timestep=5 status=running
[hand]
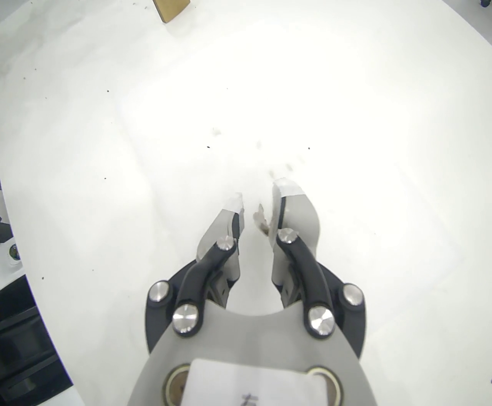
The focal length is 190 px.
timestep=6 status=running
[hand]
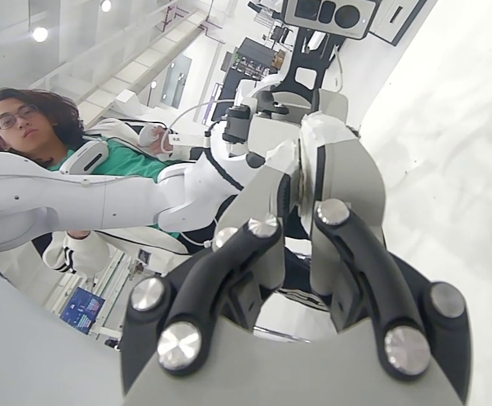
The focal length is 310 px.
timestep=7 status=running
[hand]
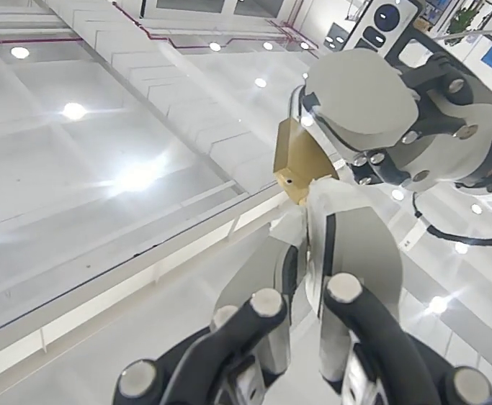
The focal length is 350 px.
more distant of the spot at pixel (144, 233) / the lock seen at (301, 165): the spot at pixel (144, 233)
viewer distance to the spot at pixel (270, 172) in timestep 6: 107 mm
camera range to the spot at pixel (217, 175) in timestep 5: 159 mm
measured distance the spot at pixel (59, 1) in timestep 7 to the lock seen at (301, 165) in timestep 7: 5877 mm
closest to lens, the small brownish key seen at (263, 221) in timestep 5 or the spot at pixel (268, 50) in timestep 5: the small brownish key seen at (263, 221) in timestep 5
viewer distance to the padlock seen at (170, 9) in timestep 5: 196 mm
